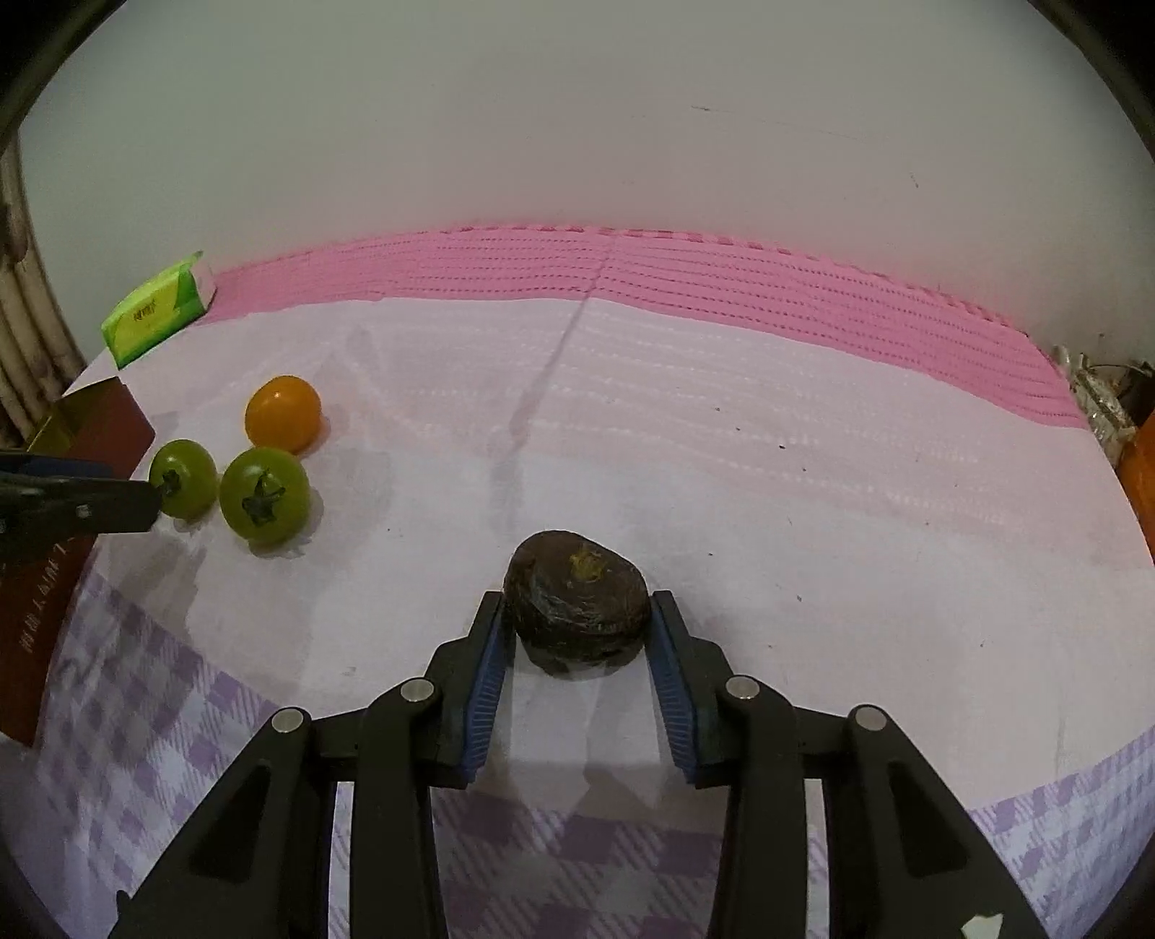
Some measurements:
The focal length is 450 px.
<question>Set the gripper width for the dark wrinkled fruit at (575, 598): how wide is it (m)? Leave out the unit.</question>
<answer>0.037</answer>
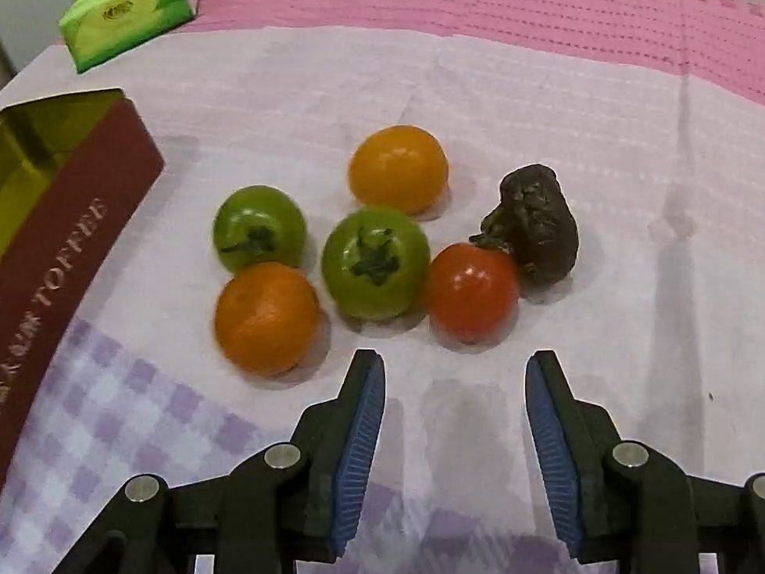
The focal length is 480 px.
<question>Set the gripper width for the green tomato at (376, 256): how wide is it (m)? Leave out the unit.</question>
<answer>0.033</answer>
